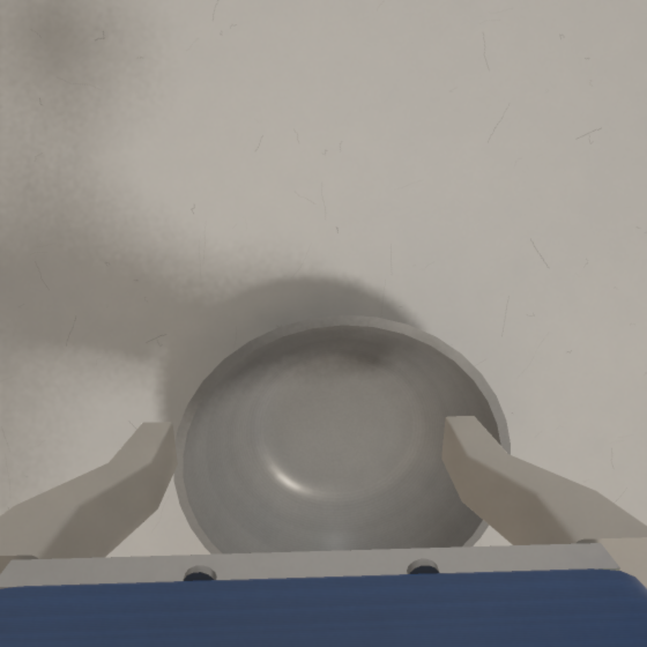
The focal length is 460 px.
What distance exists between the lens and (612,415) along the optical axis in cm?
17.6

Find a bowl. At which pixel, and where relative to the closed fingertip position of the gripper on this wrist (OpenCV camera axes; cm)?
(331, 440), offset (0.6, 1.3, 5.1)

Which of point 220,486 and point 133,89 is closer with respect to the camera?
point 133,89

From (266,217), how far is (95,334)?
73 millimetres

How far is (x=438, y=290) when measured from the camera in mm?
159

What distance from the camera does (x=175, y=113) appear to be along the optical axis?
139 millimetres

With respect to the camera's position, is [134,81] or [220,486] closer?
[134,81]

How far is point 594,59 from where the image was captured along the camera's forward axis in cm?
13.7

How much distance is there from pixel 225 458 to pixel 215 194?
90 millimetres

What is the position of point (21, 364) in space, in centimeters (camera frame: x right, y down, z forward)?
(-10.8, 1.5, 16.3)

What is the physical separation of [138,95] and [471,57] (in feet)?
0.33

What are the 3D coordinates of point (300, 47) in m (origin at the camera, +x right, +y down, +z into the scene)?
(-0.007, -0.081, 0.134)

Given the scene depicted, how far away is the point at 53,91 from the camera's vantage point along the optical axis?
136mm

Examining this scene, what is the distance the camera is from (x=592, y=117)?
142 mm

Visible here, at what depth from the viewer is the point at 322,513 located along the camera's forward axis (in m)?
0.18

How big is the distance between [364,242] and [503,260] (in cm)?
4.8

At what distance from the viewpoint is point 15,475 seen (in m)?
0.18
